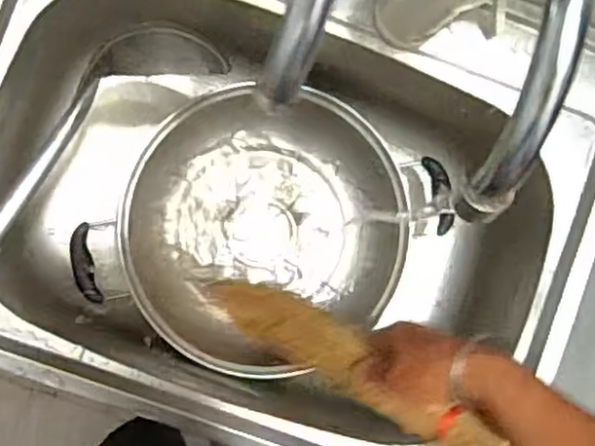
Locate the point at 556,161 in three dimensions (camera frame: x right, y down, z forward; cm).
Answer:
(21.9, -5.2, 60.6)

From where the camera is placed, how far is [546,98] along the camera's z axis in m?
0.27

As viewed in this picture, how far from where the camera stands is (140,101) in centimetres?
69.2

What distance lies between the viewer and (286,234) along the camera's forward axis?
727mm

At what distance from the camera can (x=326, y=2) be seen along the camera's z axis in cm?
27.1

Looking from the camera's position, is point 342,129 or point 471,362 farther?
point 342,129

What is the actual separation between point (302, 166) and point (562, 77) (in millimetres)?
467

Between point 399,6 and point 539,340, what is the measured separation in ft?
0.97

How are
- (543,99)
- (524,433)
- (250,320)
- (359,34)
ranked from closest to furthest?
(543,99) < (524,433) < (359,34) < (250,320)

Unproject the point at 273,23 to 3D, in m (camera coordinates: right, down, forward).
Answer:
(-0.021, -0.167, 0.592)

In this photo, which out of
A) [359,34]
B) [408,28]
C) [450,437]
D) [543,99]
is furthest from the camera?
[359,34]

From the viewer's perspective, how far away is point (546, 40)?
10.61 inches

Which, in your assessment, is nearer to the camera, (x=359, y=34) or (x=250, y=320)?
(x=359, y=34)

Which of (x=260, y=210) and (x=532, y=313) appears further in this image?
(x=260, y=210)

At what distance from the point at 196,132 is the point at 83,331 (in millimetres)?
234

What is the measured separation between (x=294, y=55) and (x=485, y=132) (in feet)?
1.25

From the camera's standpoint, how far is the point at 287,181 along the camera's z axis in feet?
2.38

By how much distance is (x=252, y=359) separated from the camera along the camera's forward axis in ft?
2.17

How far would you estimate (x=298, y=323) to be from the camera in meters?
0.63

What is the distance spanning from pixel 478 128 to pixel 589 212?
117mm

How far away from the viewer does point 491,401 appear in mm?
445

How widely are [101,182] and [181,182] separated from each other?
0.08m

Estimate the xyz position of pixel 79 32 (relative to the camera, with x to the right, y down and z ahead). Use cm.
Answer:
(-18.9, -16.5, 60.1)
